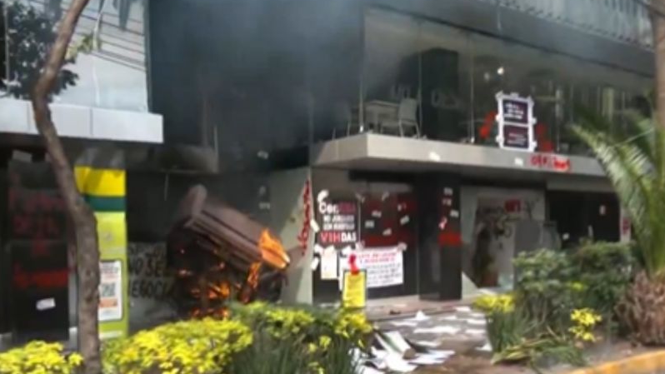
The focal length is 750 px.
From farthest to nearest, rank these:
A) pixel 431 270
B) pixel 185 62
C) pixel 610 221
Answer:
pixel 610 221 → pixel 431 270 → pixel 185 62

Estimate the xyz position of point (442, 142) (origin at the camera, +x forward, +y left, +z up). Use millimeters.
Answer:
(12419, -1830, 732)

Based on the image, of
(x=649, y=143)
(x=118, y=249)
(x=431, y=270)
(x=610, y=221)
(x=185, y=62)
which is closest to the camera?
(x=649, y=143)

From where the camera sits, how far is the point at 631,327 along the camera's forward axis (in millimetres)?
7477

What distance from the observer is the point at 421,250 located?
46.4 ft

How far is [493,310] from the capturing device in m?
6.95

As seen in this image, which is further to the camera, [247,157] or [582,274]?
[247,157]

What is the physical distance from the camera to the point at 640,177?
7537 mm

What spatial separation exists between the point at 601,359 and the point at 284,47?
727cm

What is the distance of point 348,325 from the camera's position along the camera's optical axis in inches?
218

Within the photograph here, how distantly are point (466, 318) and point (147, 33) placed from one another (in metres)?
6.04

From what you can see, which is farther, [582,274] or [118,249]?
[118,249]

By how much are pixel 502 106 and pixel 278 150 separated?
4.84 m

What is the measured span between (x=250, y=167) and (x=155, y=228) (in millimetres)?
1890

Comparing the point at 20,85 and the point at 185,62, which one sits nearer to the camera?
the point at 20,85

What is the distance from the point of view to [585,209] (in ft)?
59.5

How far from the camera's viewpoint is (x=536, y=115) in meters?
15.4

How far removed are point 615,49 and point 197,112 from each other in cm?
1001

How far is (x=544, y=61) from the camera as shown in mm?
15863

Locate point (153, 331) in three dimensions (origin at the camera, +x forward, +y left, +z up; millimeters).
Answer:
(4957, 1179, -957)

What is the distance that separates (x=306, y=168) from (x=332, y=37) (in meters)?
2.20

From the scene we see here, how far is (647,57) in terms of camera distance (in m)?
17.5

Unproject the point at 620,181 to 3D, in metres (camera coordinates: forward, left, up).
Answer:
(7.70, -2.96, 0.06)
